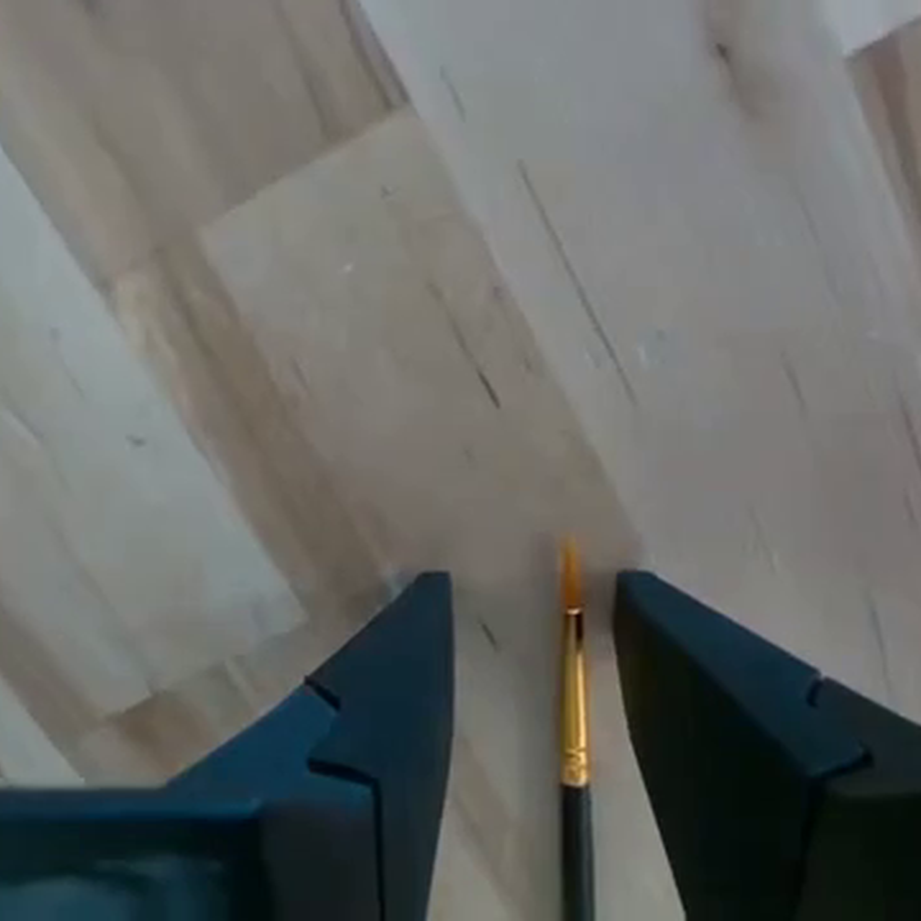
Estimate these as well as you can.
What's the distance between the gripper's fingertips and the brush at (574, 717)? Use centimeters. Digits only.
1.9
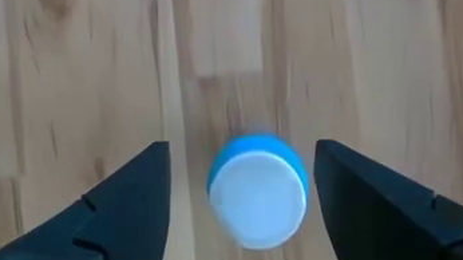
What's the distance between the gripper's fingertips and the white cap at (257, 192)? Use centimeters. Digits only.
1.5
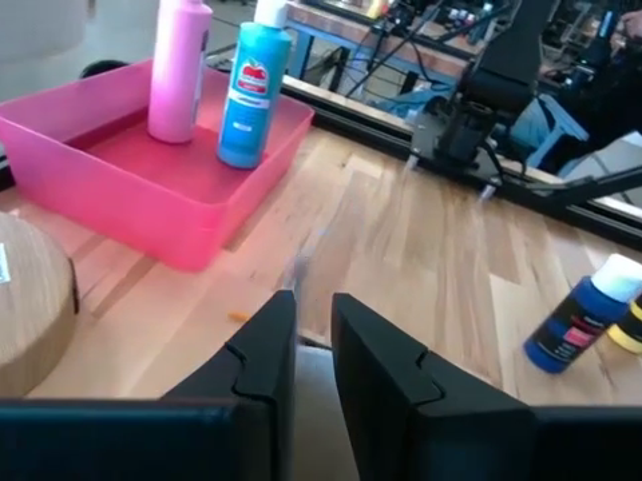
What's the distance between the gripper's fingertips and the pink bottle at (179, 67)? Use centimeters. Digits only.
38.3
